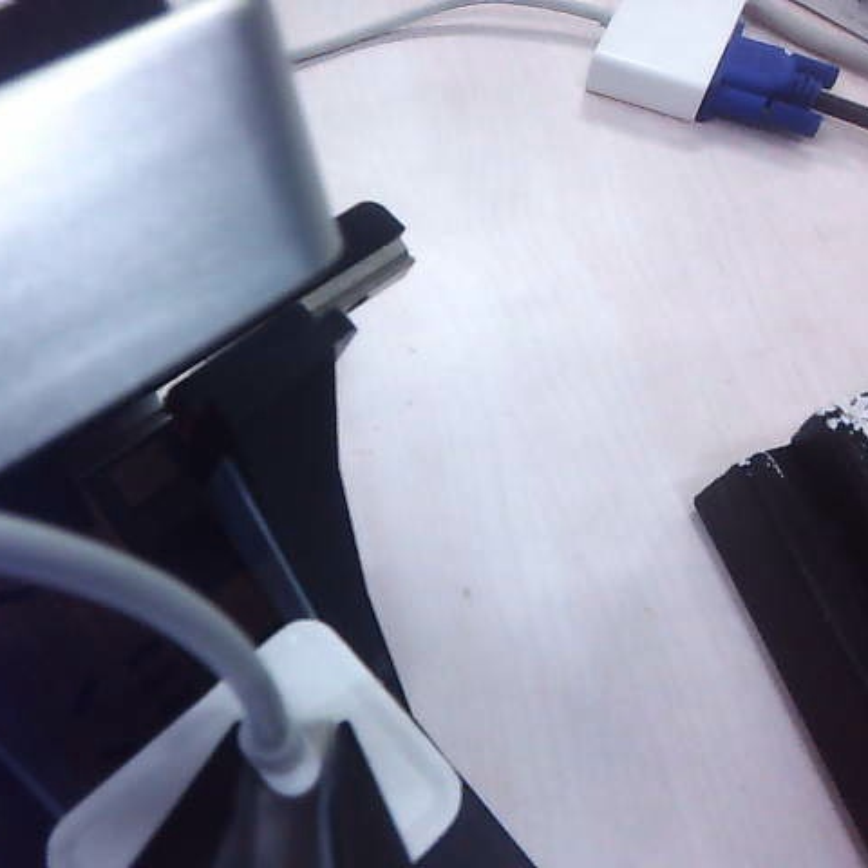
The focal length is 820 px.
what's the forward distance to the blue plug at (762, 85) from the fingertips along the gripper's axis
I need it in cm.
19.7 centimetres
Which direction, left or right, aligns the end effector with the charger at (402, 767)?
right
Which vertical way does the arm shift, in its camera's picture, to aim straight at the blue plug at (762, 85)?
up
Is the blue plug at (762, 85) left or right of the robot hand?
right
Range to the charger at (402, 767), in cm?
9.5 centimetres
